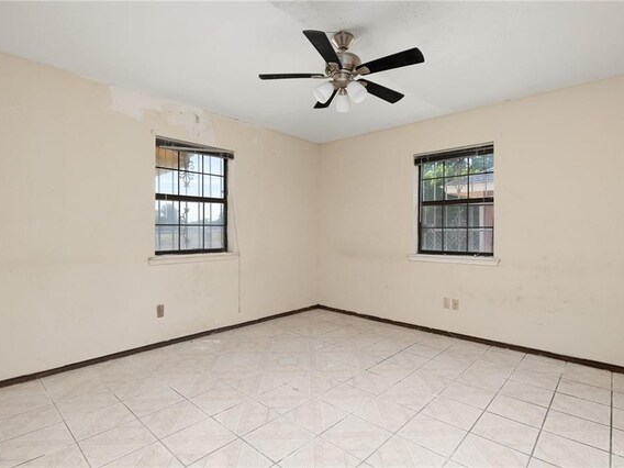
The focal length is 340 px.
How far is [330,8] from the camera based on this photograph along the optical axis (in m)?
2.02

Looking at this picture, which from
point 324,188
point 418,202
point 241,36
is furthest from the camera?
point 324,188

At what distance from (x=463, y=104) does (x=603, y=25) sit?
1418mm

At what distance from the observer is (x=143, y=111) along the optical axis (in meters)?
3.40

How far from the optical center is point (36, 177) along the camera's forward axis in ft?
9.29

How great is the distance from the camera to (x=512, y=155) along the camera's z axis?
3.35 meters

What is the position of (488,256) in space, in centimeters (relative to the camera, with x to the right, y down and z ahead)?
(190, 24, 359)

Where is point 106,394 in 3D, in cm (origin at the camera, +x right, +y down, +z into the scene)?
(-148, 116, 253)

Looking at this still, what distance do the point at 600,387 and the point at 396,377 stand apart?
1539mm

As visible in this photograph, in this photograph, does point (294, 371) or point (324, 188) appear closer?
point (294, 371)

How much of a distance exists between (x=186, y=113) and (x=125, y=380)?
263 centimetres

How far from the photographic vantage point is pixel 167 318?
3603mm

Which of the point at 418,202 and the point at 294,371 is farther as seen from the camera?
the point at 418,202

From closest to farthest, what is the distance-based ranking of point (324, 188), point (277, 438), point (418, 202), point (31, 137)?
point (277, 438), point (31, 137), point (418, 202), point (324, 188)

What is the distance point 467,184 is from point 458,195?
0.51 feet

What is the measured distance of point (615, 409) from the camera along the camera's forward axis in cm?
221

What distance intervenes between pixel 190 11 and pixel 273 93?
1265 mm

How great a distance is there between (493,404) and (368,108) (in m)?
2.97

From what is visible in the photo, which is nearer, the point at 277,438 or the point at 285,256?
the point at 277,438

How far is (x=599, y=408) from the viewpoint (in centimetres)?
223

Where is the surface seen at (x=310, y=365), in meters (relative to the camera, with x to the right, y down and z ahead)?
(-0.01, 1.17, 3.04)

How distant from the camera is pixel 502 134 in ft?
11.2

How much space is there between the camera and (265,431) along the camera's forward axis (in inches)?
80.9
